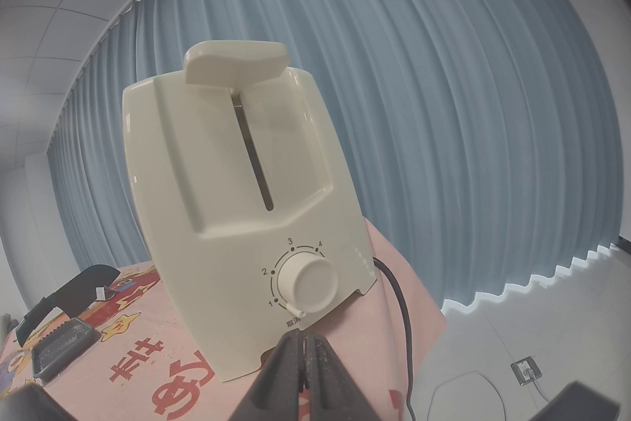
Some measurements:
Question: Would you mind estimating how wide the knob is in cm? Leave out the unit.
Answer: 2.9

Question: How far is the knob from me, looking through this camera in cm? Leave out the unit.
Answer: 9.0

